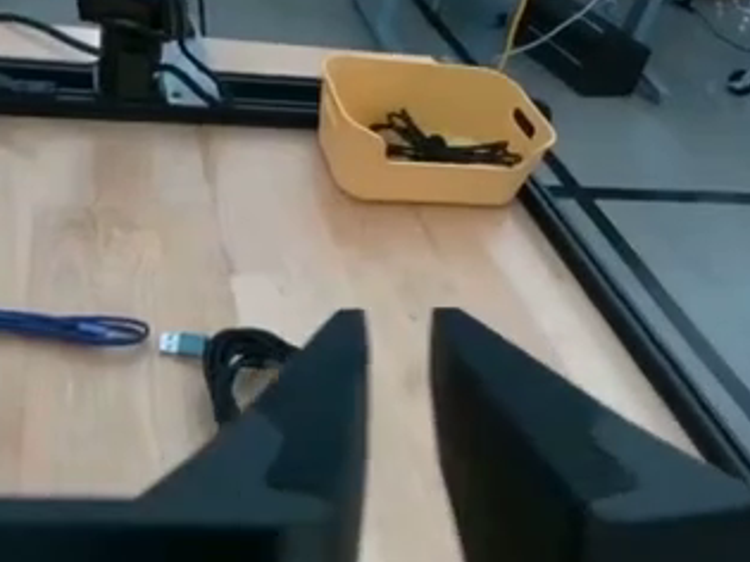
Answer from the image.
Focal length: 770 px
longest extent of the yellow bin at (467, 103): 0.213 metres.
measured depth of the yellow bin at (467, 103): 0.763 metres.
